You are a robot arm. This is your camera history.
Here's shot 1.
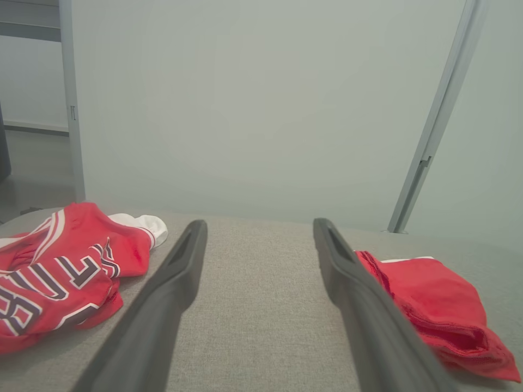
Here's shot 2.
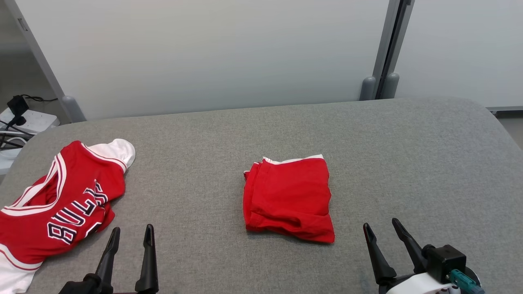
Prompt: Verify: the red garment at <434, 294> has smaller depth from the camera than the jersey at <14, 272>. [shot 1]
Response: Nope.

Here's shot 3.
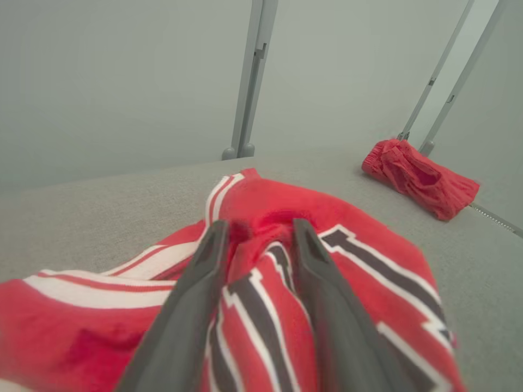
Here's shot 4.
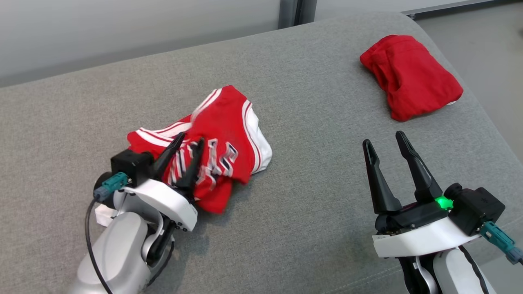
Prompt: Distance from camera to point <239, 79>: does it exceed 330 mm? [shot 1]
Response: Yep.

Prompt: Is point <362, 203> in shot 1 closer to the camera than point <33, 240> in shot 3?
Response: Nope.

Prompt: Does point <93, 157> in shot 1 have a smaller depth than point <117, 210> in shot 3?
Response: Nope.

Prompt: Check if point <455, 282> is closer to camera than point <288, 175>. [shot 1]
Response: Yep.

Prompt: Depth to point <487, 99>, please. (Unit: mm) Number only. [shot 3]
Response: 978

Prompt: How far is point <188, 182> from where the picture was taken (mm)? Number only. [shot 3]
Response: 314

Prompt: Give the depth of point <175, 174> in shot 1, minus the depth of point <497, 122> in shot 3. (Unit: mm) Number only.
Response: -208

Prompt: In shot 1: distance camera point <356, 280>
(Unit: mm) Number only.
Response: 73

